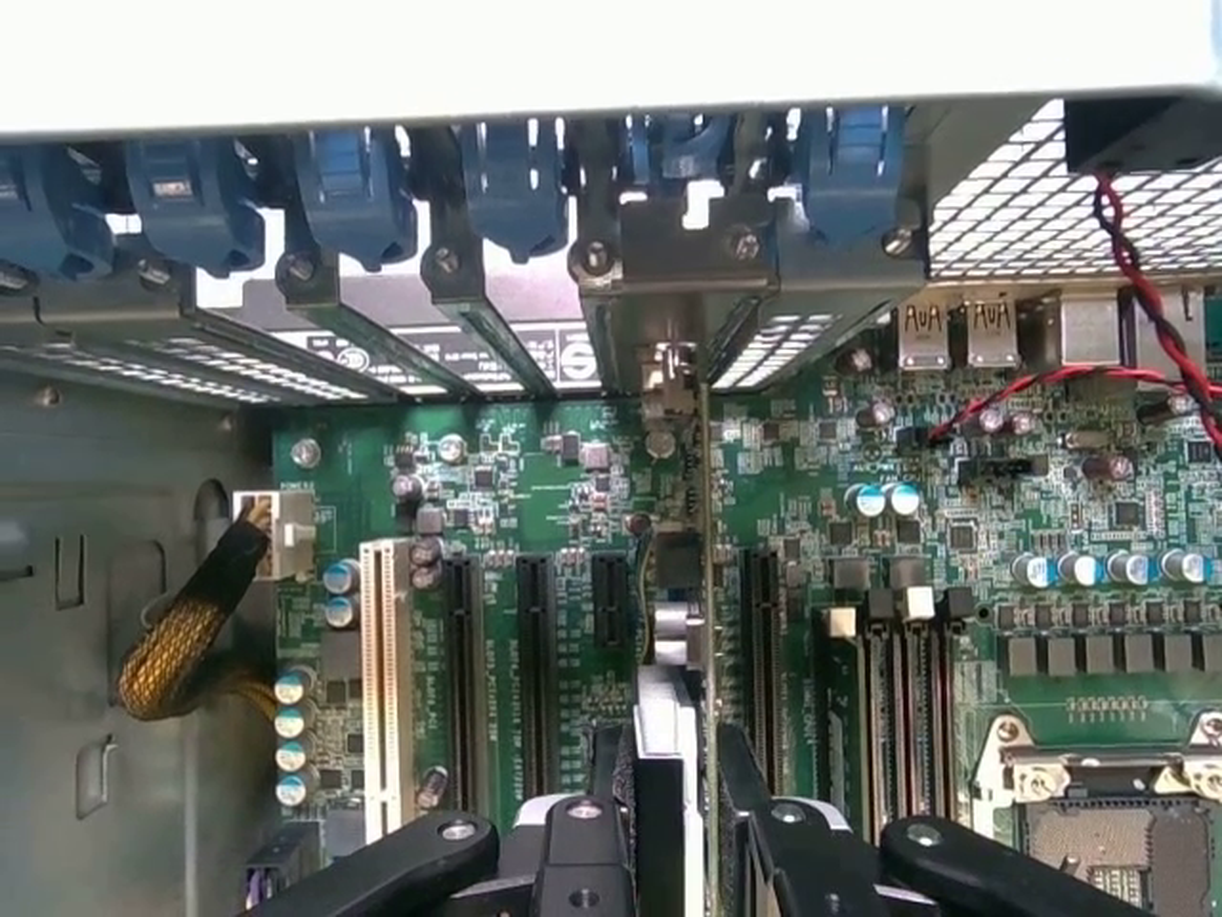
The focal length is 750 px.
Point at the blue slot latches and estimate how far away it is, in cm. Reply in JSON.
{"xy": [518, 182], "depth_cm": 8.9}
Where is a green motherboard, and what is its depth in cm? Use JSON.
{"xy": [955, 633], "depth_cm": 20.6}
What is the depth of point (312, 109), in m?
0.062
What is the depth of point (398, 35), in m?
0.061
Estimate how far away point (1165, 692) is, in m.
0.205
